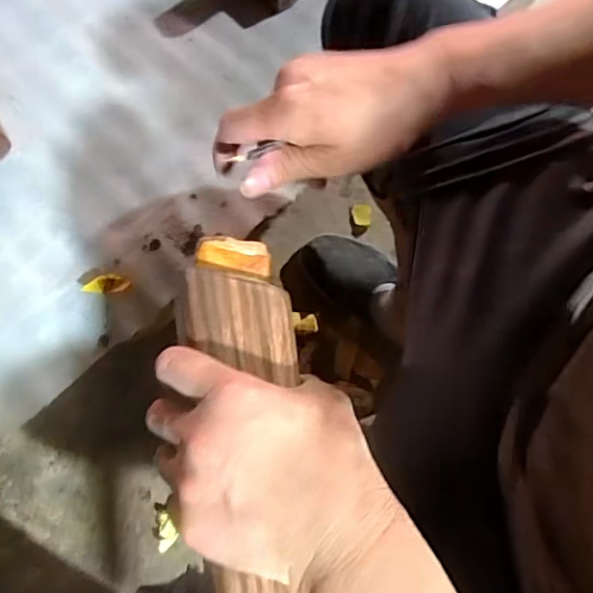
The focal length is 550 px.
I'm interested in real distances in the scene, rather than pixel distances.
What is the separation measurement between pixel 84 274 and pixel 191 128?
9.47 inches

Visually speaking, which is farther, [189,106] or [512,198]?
[189,106]

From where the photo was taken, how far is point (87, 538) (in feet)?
2.31

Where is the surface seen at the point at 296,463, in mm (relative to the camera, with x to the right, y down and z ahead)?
(-1, 75, 258)

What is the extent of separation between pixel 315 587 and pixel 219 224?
0.48m

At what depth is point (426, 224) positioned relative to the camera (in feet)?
1.41

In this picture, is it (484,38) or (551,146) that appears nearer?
(484,38)

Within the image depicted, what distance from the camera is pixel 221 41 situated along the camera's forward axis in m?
0.75

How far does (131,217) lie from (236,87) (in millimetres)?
247

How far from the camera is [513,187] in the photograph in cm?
42.7

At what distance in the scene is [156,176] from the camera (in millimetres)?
666

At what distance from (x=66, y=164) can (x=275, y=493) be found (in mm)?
569

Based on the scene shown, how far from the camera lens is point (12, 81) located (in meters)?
0.72

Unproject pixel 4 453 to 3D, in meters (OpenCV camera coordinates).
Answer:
(-0.397, 0.213, 0.727)

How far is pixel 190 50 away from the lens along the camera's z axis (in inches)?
29.34

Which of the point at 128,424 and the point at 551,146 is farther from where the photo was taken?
the point at 128,424

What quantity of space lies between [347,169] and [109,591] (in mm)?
636

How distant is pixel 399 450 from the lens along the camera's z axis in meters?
0.39

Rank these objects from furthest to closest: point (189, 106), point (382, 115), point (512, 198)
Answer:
point (189, 106) → point (512, 198) → point (382, 115)

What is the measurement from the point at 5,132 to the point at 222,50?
12.53 inches

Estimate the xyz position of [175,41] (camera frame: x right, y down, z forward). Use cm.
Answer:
(-17.1, -36.2, 74.6)

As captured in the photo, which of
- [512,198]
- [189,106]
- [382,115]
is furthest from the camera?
[189,106]

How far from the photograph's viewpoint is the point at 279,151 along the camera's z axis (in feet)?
1.06
